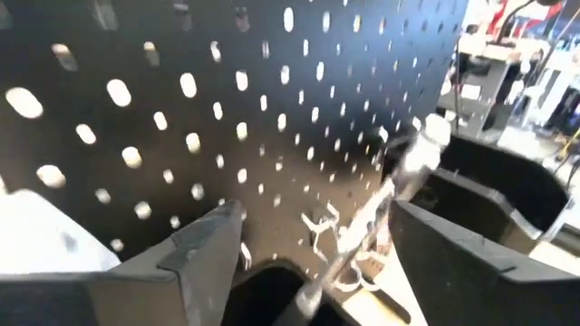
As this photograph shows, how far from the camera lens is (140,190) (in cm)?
11.6

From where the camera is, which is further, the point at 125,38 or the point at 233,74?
the point at 233,74

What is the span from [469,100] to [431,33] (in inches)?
72.25

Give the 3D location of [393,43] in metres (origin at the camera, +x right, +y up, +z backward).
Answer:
(0.061, 0.073, -0.175)

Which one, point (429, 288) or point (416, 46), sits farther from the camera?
point (416, 46)

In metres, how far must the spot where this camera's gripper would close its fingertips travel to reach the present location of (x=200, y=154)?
0.057

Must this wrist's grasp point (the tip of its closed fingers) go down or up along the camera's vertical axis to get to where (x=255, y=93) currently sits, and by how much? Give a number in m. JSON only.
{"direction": "up", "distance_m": 0.051}

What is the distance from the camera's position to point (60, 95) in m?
0.086

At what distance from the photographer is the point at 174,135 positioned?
11.4cm

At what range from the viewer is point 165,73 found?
10.3cm

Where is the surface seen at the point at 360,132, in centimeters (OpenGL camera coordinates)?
(4.4, 2.2, -19.2)

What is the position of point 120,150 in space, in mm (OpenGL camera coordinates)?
(-62, 5, -104)

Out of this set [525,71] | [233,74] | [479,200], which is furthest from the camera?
[525,71]

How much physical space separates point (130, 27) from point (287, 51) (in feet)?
0.207

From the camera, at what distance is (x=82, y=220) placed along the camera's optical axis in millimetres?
105

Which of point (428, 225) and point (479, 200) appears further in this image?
point (479, 200)

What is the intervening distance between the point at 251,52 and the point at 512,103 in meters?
2.339

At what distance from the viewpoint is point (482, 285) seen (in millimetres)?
63

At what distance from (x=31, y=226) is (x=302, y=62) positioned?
121 mm

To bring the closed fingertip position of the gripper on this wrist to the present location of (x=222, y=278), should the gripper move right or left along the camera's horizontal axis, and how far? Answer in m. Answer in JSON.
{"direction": "left", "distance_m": 0.031}

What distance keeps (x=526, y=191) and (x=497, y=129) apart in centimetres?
230.7

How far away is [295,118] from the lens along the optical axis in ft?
0.495

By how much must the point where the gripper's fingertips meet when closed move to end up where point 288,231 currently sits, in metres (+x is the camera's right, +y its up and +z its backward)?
(-0.012, -0.022, -0.076)

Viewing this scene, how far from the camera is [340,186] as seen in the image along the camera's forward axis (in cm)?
20.3

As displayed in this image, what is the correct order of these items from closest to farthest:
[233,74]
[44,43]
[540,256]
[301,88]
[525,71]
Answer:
[44,43], [233,74], [301,88], [540,256], [525,71]

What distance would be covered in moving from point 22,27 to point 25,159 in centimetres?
3.8

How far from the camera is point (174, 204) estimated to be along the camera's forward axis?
0.417 feet
